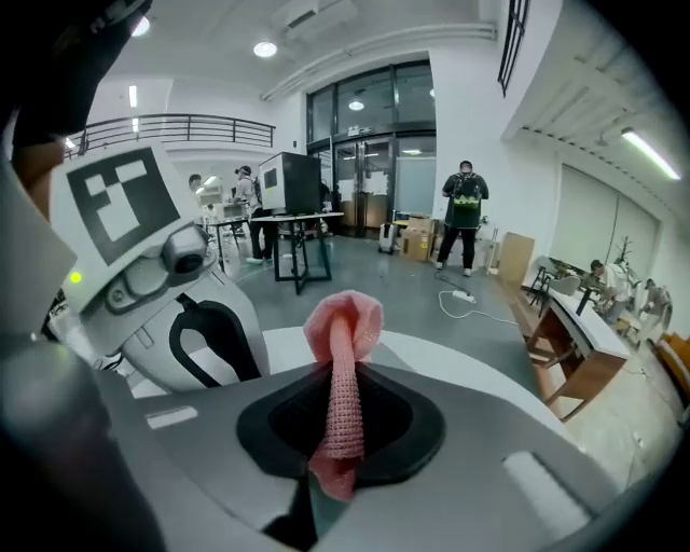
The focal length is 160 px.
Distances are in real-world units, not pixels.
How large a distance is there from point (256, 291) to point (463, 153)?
4.034 m

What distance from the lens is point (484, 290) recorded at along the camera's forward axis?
1.705 meters

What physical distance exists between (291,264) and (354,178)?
9.723 ft

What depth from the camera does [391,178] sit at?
10.928 feet

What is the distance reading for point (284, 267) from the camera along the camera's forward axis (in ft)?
7.418

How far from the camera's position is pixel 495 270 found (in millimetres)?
2381

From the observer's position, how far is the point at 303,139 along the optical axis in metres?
3.764

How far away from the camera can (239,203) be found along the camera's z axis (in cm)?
209.9

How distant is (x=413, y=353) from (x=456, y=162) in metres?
3.674

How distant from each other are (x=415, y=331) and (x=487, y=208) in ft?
9.527

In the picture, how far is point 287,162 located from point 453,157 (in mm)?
3074

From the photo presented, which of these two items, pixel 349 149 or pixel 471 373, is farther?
pixel 349 149

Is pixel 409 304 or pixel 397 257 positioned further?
pixel 397 257

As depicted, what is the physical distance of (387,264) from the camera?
2469 mm

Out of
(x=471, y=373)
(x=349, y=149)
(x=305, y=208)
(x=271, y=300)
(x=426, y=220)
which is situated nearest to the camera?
(x=471, y=373)

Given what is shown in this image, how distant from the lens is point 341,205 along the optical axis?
4269 mm

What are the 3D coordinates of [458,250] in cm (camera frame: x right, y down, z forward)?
(194.6, -50.3, 240.4)

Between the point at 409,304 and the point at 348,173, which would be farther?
the point at 348,173

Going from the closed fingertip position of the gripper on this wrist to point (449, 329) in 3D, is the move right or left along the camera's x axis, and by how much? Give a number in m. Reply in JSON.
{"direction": "right", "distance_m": 0.853}

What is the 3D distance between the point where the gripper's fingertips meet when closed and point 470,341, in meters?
1.381

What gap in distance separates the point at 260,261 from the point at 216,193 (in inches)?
154.24

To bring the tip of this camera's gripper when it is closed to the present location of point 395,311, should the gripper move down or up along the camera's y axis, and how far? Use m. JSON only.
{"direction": "down", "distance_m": 0.226}

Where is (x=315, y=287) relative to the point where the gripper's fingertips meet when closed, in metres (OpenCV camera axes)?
(-0.321, 0.029, 1.703)

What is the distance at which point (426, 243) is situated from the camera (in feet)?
8.403

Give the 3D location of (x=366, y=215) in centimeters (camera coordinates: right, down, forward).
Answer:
(56.7, -171.0, 406.0)

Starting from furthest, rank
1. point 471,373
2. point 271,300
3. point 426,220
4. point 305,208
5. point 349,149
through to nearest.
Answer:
point 349,149, point 426,220, point 271,300, point 305,208, point 471,373

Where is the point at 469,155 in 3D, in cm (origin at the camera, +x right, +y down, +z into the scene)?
(227.6, -226.6, 207.0)
